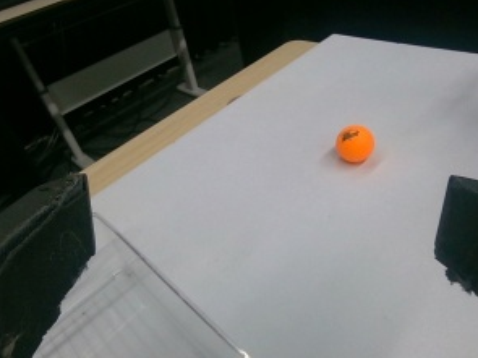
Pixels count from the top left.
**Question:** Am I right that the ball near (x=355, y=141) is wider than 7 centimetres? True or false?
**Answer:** false

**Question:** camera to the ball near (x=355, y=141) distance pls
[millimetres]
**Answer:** about 371 millimetres

